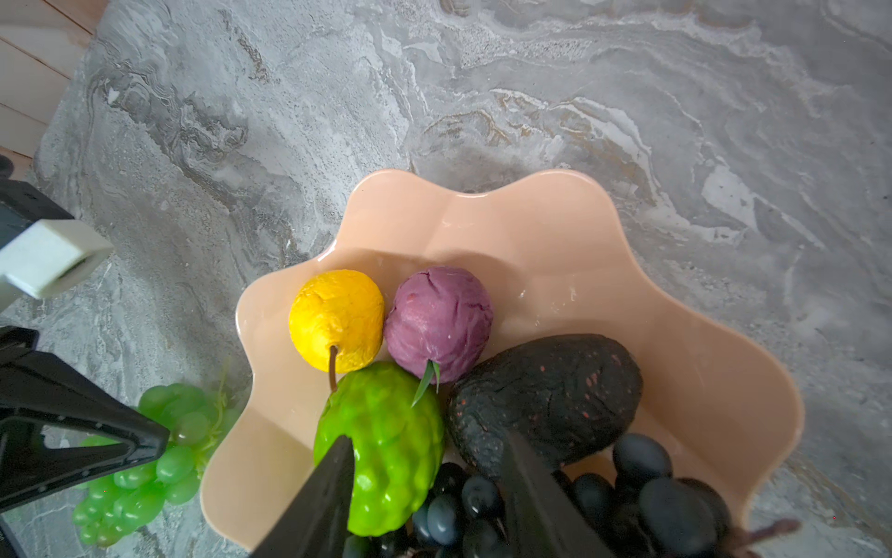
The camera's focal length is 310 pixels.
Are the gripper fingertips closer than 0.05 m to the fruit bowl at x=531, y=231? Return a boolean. False
